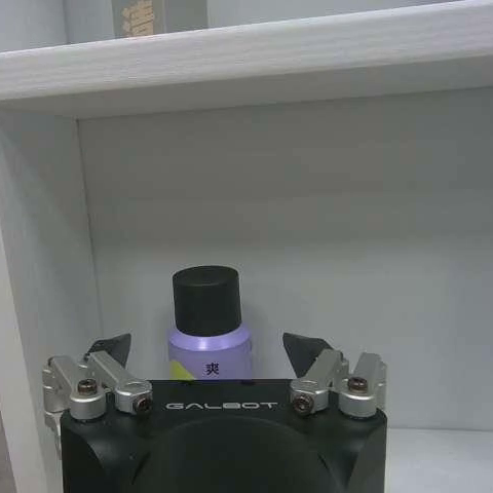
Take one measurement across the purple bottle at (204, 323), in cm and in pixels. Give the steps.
Actual size ~ 3.3 cm
Edges: (176, 323), (241, 323)
Size in pixels = 241 - 176 = 65 px
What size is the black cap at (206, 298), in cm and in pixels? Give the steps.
Actual size ~ 3.6 cm
Edges: (204, 266), (209, 336)
Size in pixels = sqrt((209 - 204)**2 + (336 - 266)**2) = 70 px
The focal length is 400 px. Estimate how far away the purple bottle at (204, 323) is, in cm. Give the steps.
Depth = focal length * actual size / size in pixels = 400 * 3.3 / 65 = 20.3 cm
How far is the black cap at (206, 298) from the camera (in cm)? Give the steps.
Depth = focal length * actual size / size in pixels = 400 * 3.6 / 70 = 20.6 cm
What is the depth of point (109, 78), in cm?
14.8
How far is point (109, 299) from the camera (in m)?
0.268
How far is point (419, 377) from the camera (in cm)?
25.0
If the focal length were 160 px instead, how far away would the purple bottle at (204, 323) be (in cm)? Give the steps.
Depth = focal length * actual size / size in pixels = 160 * 3.3 / 65 = 8.1 cm
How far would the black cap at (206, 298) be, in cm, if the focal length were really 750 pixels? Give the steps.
Depth = focal length * actual size / size in pixels = 750 * 3.6 / 70 = 38.6 cm
